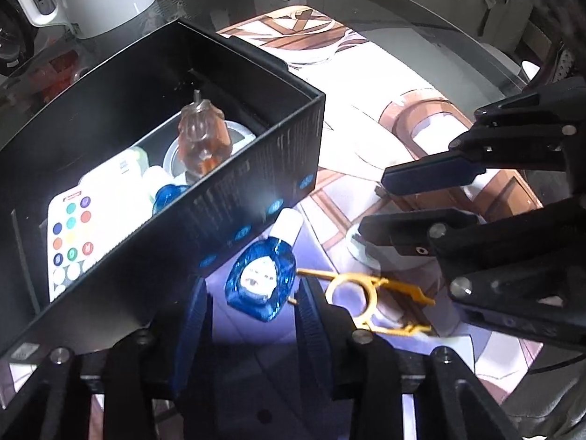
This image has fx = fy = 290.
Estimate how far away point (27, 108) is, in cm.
27.8
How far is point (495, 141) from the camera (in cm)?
9.4
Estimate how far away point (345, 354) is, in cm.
7.3
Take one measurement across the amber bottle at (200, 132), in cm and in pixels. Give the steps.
Physical size ≈ 2.5 cm
Edge pixels: (177, 140), (225, 125)
Apparent size = sqrt((225 - 177)^2 + (140 - 125)^2) = 50 px
